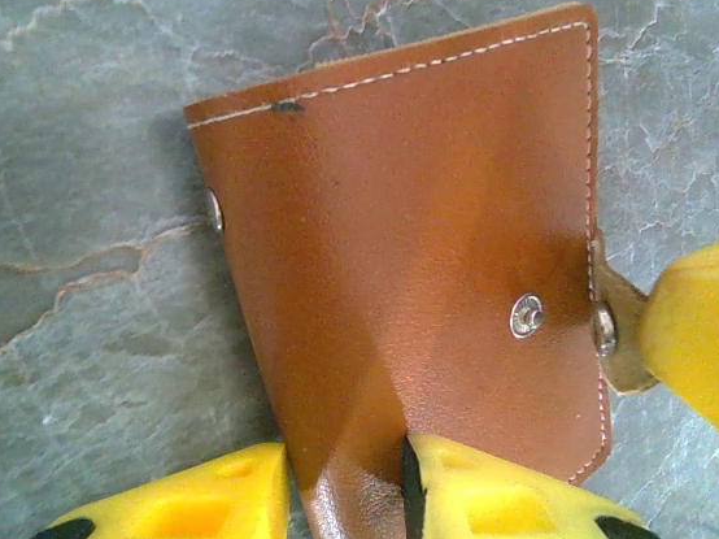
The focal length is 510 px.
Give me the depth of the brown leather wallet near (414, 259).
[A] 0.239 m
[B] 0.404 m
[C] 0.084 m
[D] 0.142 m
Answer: C
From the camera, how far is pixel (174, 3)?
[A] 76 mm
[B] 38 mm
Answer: A
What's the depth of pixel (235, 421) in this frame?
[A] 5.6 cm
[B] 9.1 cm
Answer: B
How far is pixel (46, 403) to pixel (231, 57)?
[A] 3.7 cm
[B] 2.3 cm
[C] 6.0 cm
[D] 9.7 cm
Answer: C
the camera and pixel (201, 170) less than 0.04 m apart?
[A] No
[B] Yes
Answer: A
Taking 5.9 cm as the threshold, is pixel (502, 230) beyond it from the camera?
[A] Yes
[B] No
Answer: A
